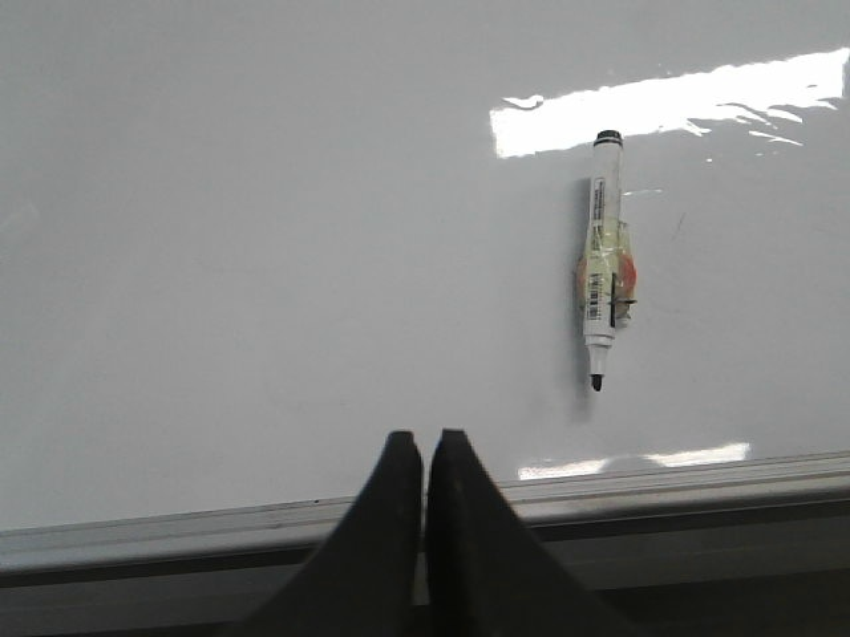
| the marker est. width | 1.6 centimetres |
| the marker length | 13.6 centimetres |
